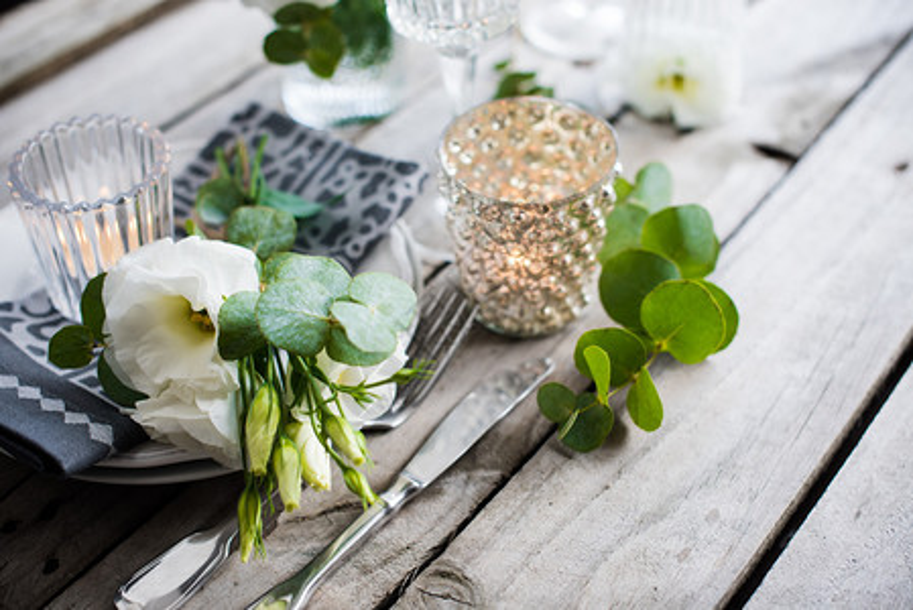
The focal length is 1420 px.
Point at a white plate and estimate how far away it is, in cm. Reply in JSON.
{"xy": [200, 464], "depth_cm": 57.2}
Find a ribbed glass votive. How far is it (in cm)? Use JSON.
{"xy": [527, 208], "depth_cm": 59.5}
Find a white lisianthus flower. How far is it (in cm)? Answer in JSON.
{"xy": [177, 340], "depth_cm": 54.1}
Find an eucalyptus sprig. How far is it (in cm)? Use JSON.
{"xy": [645, 310], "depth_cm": 60.1}
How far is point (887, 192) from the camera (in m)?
0.720
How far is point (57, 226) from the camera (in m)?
0.612
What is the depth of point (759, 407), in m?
0.609
